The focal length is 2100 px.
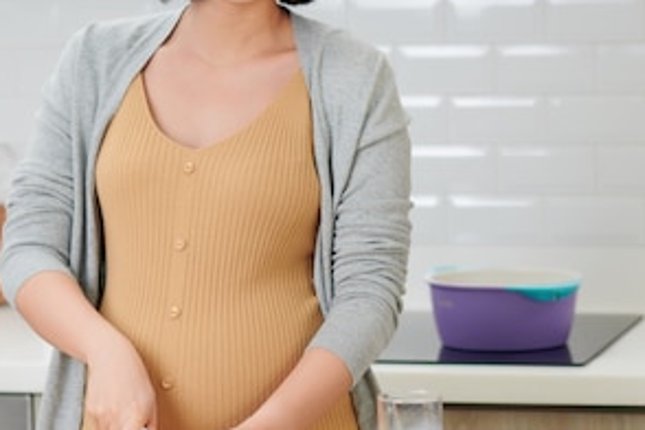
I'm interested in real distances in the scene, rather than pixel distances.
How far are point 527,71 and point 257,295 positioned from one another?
131 cm

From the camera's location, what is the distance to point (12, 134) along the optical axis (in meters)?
3.87

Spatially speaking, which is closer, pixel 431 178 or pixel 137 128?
pixel 137 128

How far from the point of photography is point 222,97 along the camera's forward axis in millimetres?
2520

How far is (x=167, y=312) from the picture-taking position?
2480mm

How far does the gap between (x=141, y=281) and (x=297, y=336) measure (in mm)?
195

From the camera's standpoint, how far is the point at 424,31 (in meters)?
3.72

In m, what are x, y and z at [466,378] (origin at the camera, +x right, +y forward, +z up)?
(0.21, 3.07, -0.24)

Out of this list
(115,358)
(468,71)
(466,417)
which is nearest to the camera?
(115,358)

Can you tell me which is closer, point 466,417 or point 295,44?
point 295,44

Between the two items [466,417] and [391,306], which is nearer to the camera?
[391,306]

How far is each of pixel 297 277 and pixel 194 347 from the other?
150 mm

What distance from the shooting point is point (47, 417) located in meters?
2.55

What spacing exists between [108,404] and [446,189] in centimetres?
153

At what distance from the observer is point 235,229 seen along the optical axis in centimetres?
247

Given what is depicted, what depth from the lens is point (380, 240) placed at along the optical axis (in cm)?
243

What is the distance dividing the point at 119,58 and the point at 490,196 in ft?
4.20

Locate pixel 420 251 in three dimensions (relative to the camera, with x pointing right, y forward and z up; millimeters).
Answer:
(173, 3736, -64)

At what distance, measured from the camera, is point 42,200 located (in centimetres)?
251

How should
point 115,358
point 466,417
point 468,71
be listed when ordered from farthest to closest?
point 468,71 → point 466,417 → point 115,358

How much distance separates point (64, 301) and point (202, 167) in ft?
0.75

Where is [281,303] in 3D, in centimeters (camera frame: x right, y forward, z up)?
(-5, 249, -10)

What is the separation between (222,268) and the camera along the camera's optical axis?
8.13ft
